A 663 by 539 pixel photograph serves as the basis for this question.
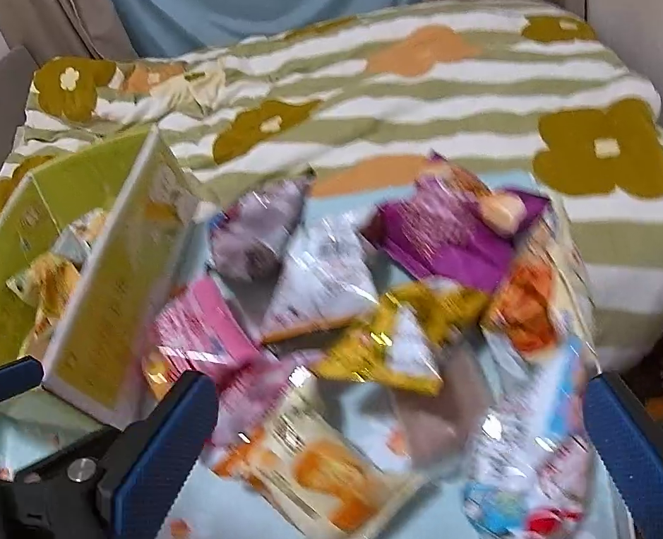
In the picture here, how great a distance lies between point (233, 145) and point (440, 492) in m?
0.819

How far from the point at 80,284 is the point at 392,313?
0.246 m

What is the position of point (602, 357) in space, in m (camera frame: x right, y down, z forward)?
(0.430, 0.147, 0.589)

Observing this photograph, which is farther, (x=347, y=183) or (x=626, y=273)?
(x=347, y=183)

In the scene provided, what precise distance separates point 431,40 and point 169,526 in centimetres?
107.2

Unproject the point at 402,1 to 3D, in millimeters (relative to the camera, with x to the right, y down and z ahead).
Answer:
(232, -992, 1370)

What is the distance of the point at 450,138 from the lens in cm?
74.5

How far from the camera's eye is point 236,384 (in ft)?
1.009

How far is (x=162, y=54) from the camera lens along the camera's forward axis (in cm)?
154.1

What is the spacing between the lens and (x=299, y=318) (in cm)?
32.9

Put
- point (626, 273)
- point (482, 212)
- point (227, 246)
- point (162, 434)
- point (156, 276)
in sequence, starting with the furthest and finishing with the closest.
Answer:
point (626, 273)
point (156, 276)
point (227, 246)
point (482, 212)
point (162, 434)

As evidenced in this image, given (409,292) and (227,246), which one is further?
(227,246)

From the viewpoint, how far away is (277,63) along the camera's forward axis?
1.088m

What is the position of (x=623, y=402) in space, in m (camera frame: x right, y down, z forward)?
(0.067, 0.032, 0.082)

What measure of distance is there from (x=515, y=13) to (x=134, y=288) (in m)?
1.140

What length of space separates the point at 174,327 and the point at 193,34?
5.157 ft

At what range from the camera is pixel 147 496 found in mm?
74

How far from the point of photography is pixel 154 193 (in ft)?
1.351

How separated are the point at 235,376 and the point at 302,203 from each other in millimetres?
155

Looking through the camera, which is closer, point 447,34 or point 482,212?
point 482,212

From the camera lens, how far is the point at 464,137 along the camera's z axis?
73.6cm

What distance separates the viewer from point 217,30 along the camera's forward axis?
1481 millimetres

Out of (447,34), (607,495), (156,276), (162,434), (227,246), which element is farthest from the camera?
(447,34)
